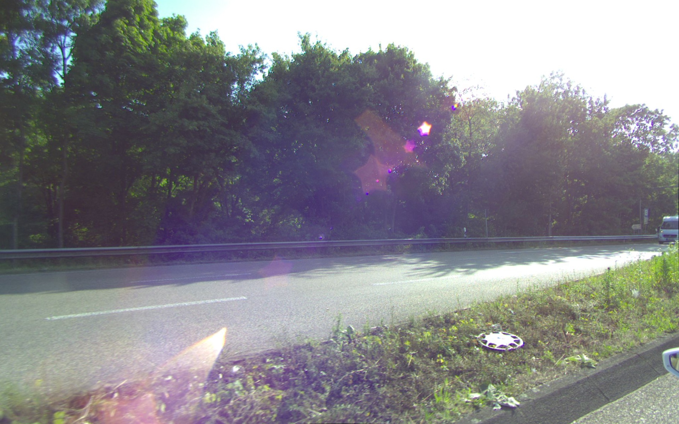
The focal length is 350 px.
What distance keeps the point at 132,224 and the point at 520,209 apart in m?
31.3

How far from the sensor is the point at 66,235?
18.5 meters

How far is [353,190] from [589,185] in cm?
2643

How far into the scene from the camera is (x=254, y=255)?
15.4 m

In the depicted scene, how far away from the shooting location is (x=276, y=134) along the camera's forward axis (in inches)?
727

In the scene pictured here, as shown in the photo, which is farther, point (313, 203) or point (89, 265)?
point (313, 203)

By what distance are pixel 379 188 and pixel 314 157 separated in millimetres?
4527

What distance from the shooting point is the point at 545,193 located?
1322 inches

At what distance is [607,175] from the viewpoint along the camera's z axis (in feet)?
105

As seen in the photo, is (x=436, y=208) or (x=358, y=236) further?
(x=436, y=208)

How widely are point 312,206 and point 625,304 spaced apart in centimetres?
1821

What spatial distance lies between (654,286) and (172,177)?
69.6 feet

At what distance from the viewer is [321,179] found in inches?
799

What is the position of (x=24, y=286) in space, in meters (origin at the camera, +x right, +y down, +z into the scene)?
(-7.12, 1.56, 7.81)

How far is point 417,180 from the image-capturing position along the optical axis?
2378cm

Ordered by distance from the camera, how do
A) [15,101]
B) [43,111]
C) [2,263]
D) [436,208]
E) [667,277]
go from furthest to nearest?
[436,208], [43,111], [15,101], [2,263], [667,277]

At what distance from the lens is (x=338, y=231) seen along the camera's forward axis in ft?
68.4

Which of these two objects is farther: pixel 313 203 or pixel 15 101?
pixel 313 203

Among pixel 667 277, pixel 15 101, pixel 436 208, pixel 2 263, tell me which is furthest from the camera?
pixel 436 208

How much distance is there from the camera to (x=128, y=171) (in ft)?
60.8

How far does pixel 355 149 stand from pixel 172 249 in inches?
419

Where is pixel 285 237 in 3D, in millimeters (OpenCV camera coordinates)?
(-3087, 1239, 19093)

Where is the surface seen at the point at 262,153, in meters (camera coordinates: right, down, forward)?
(-4.33, -3.24, 19.07)
